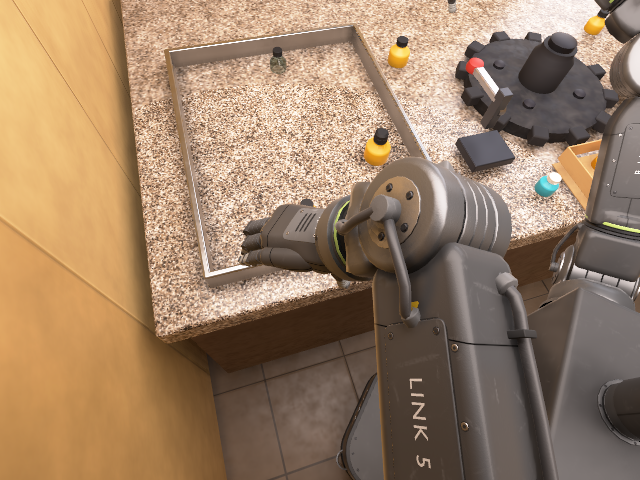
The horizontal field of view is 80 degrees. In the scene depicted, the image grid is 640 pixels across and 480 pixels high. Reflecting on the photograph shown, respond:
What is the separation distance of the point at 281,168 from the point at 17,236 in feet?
2.141

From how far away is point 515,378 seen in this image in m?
0.181

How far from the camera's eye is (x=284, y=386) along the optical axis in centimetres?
161.3

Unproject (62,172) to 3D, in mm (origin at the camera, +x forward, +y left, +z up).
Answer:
(689, 469, 123)

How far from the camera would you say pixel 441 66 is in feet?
4.241

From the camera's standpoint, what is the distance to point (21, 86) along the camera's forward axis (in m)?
0.617

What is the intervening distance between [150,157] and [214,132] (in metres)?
0.191

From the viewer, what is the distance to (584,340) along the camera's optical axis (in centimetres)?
46.7

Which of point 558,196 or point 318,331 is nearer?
point 558,196

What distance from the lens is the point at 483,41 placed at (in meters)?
1.369

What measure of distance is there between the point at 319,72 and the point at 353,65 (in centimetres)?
12.2

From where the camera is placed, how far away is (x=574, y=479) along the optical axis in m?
0.396

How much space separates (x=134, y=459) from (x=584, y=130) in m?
1.399

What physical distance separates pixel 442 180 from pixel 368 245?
57mm

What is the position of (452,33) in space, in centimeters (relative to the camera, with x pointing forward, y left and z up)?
(138.2, -48.4, 75.5)

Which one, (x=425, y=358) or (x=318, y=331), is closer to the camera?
(x=425, y=358)

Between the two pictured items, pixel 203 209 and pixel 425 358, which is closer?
pixel 425 358

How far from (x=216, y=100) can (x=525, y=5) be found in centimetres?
127.5

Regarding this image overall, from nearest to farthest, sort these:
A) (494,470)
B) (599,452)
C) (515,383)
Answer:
(494,470)
(515,383)
(599,452)

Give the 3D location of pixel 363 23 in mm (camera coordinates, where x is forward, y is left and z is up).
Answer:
(1383, -159, 792)

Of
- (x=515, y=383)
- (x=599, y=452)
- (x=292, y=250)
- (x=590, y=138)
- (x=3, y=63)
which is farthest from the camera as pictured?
(x=590, y=138)

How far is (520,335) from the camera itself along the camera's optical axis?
0.598 feet

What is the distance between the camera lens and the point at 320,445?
1.516 m
